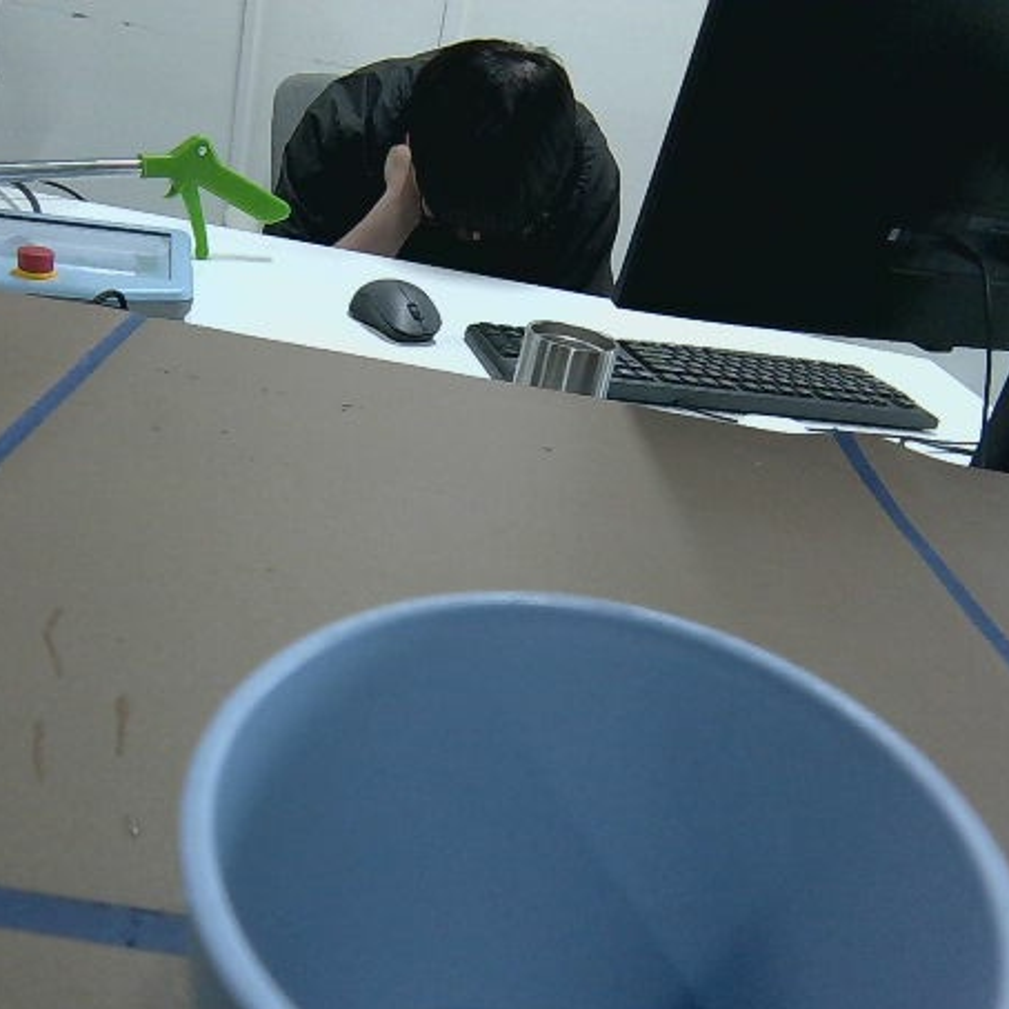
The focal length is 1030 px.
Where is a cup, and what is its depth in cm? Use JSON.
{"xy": [563, 356], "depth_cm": 60.8}
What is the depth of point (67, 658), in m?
0.295
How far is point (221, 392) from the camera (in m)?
0.493
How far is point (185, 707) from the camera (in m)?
0.285
